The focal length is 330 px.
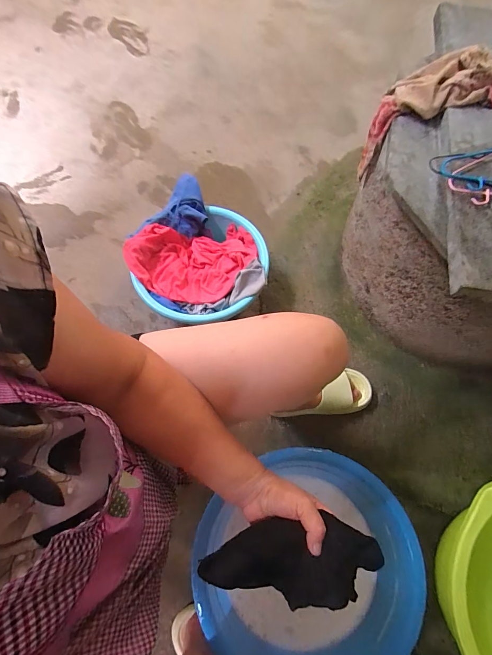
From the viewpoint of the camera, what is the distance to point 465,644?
435 mm

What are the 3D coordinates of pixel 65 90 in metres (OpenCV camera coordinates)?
(-0.585, -0.744, 1.203)

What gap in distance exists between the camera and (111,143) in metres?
1.15

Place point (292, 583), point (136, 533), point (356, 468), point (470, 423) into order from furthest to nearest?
point (470, 423), point (356, 468), point (292, 583), point (136, 533)

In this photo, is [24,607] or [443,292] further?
[443,292]

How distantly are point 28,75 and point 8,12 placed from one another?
1.364ft

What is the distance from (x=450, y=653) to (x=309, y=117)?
1517mm

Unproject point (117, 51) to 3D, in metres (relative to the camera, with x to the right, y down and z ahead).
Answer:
(-0.458, -0.954, 1.346)

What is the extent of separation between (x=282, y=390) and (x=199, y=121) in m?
1.14

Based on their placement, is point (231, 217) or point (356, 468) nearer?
point (356, 468)

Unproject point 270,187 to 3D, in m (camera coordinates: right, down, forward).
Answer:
(0.078, -0.424, 1.131)

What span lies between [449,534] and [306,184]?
0.98m

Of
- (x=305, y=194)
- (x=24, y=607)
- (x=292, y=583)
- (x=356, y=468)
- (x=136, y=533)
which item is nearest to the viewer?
(x=24, y=607)

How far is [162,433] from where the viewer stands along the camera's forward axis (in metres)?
0.34

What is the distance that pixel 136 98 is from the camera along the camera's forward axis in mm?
1264

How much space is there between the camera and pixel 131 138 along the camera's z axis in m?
1.17

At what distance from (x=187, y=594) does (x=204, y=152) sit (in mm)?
1233

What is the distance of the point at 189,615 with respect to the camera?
0.57 metres

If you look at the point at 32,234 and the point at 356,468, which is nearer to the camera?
the point at 32,234

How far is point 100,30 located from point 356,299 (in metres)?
1.33

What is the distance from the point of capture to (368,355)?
81.4 centimetres

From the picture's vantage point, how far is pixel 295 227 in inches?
41.53

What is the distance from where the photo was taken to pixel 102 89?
125.1 cm
